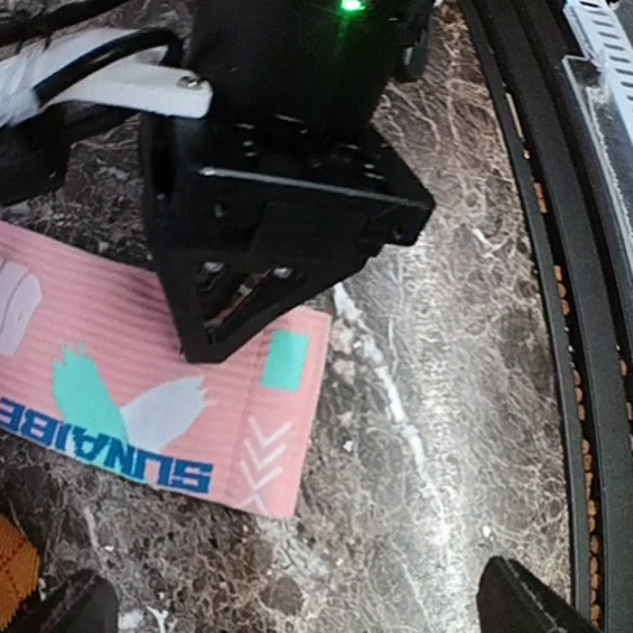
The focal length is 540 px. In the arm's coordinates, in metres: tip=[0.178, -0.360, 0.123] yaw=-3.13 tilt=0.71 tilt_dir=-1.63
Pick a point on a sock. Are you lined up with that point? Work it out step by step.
Sock: pixel (42, 336)
Going straight down, the gripper lands at: (280, 531)
Gap right in the picture ≈ -0.100 m
Gap up in the picture ≈ 0.077 m
Picture right, in the arm's axes = (cos(yaw), sin(yaw)) = (cos(-3.13), sin(-3.13)) = (-1.000, -0.012)
Picture up, in the arm's axes = (-sin(yaw), cos(yaw)) = (0.012, -1.000)
Move = gap right · picture right + gap up · picture up = -0.100 · (-1.000, -0.012) + 0.077 · (0.012, -1.000) = (0.101, -0.076) m
New position = tip + move = (0.178, -0.360) + (0.101, -0.076) = (0.279, -0.436) m
Length of the move = √(0.101² + (-0.076)²) = 0.126 m
Lined up (within 0.02 m)? 0.126 ≥ 0.02, so no
